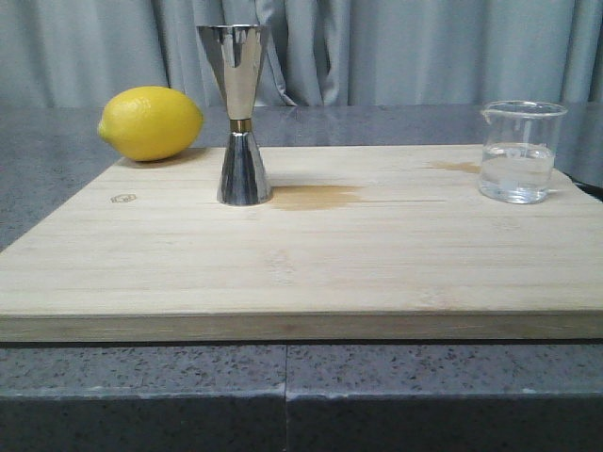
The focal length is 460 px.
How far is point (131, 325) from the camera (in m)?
0.205
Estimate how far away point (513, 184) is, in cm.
30.5
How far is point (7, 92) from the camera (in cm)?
75.3
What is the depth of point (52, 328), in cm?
20.5
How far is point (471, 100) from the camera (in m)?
0.767
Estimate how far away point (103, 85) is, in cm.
76.7
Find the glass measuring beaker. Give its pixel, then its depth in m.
(517, 162), 0.300 m
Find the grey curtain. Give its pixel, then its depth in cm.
(313, 53), 73.9 cm
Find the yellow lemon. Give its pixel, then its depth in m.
(144, 123), 0.377 m
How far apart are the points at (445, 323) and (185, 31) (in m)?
0.658
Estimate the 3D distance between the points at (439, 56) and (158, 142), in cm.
51.8
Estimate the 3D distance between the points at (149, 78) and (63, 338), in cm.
62.4
